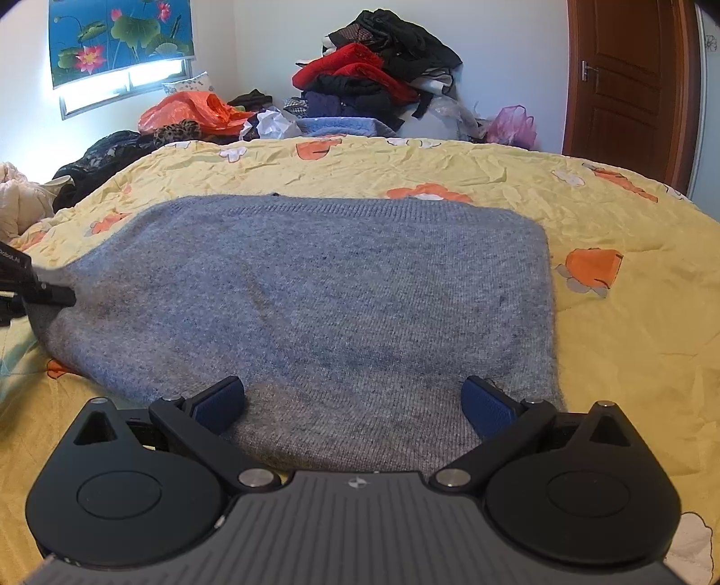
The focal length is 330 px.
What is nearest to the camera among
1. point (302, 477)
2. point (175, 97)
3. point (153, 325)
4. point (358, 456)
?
point (302, 477)

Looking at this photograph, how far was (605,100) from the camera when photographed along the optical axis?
1.43 metres

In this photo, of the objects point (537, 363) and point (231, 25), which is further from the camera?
point (231, 25)

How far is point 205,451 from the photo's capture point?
0.06m

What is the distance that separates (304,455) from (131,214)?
437 mm

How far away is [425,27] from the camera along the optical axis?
169.2 cm

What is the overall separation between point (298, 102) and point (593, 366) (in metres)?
1.92

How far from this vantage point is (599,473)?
0.157 ft

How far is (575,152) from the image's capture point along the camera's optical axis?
1739 mm

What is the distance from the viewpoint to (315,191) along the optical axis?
0.40 m

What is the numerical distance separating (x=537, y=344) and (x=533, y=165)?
44.5cm

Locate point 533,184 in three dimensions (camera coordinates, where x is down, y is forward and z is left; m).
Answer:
(-0.161, 0.398, -0.245)

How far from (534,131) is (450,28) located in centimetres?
91.8

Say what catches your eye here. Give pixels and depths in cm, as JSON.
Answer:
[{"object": "bed", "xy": [607, 217], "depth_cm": 31.6}, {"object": "sweater", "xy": [337, 292], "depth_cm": 19.8}]

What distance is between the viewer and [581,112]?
1571 millimetres

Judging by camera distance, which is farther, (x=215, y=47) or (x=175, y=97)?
(x=215, y=47)

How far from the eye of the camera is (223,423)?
0.362 ft

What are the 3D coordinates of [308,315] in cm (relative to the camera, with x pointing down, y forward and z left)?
(0.8, 18.4, 2.7)
